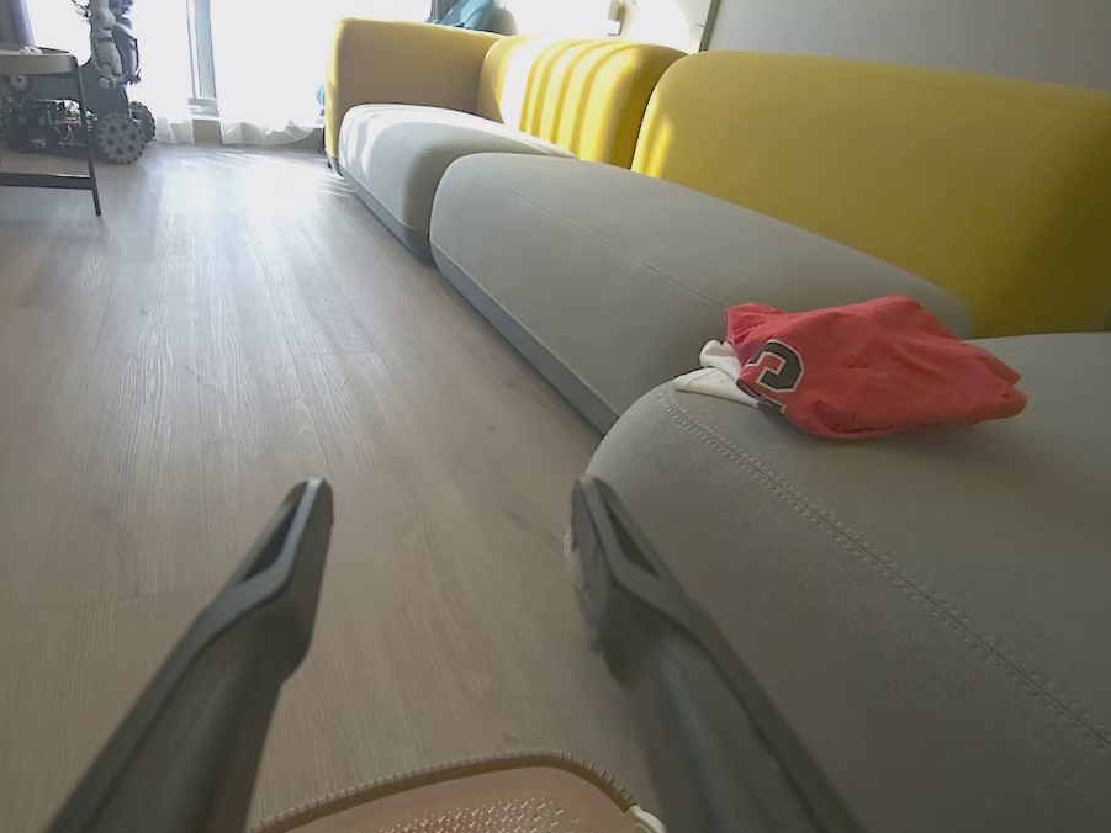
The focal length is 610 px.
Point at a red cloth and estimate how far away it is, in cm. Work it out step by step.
Pixel: (863, 367)
Endpoints: (740, 374), (999, 360)
Apparent size = √((999 − 740)² + (374 − 360)²) = 259 px
True size ≈ 19.0 cm
Depth = focal length × true size / apparent size = 610 × 19.0 / 259 = 44.7 cm
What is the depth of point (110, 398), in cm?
105.2
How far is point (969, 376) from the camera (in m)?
0.444
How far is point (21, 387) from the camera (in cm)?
105.0
